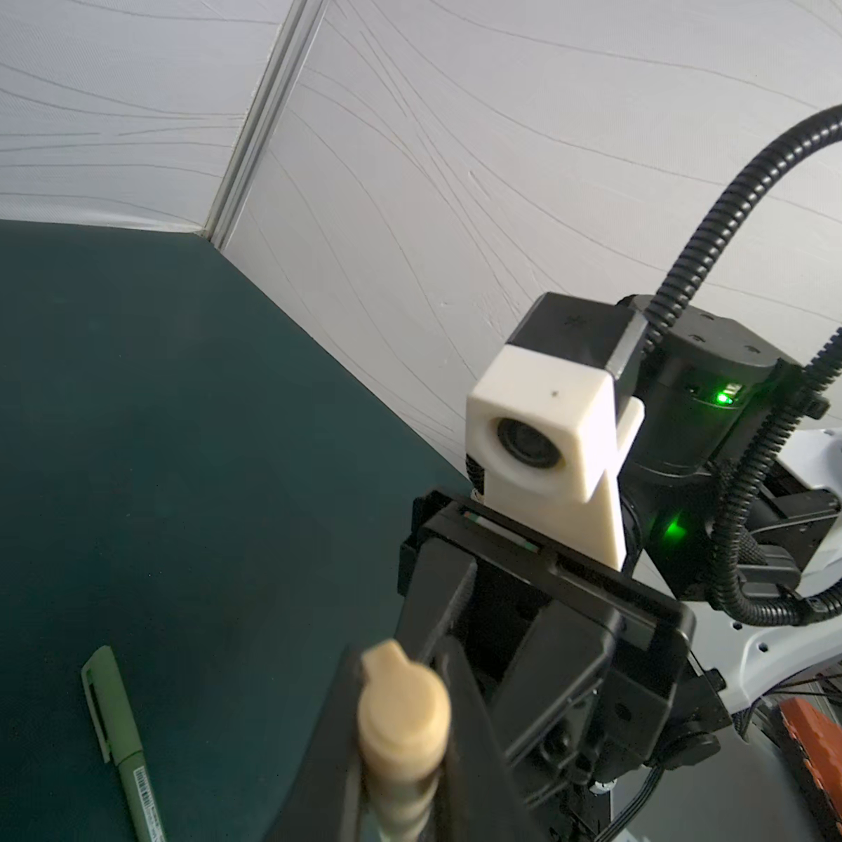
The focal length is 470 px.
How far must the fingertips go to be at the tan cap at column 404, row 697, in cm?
2.7 centimetres

